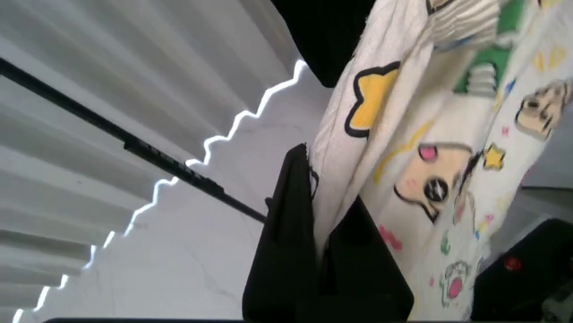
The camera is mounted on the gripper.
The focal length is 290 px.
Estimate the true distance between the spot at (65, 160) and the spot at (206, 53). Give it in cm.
64 centimetres
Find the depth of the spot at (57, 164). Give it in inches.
41 inches
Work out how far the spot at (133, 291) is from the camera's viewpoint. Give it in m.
1.33 metres
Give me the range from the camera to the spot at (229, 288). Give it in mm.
1140 millimetres
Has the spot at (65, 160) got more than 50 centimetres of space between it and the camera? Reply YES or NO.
YES
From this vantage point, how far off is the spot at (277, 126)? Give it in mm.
1365 millimetres
